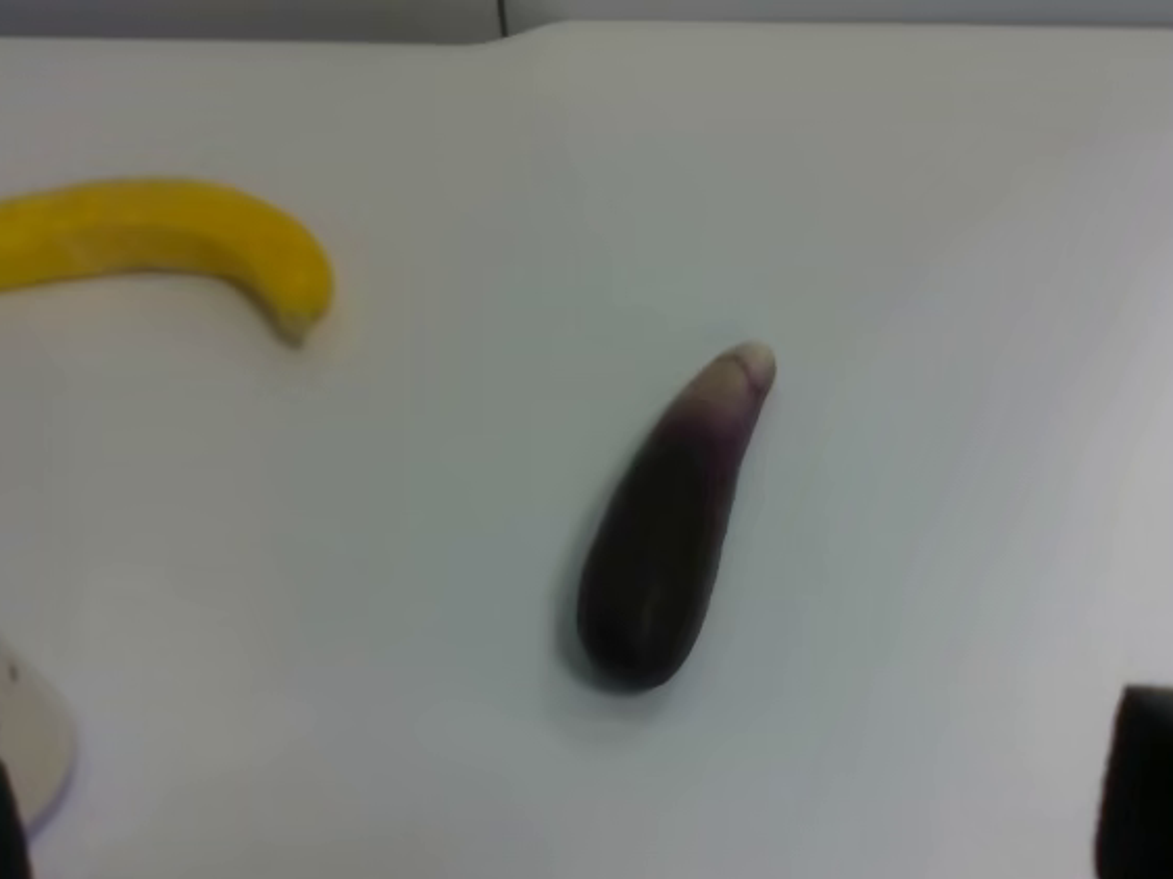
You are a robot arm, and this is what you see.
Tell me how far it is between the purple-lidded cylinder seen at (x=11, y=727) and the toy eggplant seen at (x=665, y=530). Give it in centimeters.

~19.6 cm

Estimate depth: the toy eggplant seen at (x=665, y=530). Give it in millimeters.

It's 410 mm away.

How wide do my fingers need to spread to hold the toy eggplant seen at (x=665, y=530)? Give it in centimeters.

It measures about 4.0 cm.

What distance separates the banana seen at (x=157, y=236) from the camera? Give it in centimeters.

50.8 cm or so.

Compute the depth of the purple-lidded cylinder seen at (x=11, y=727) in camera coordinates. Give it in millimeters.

Estimated at 353 mm.

